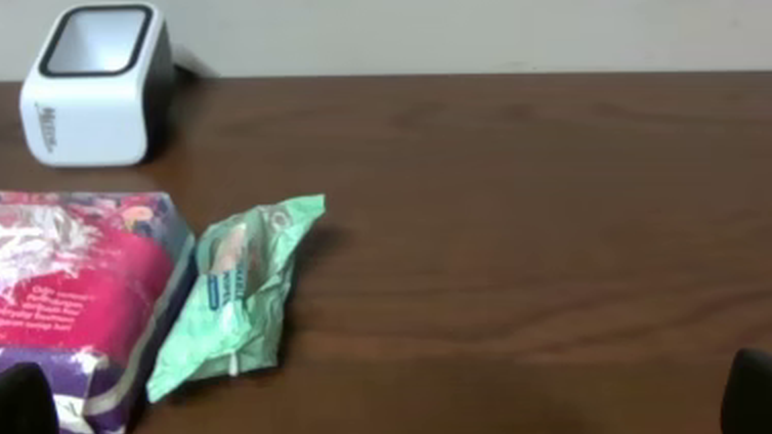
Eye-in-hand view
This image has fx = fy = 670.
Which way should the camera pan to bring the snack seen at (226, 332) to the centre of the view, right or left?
left
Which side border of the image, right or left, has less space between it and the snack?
left
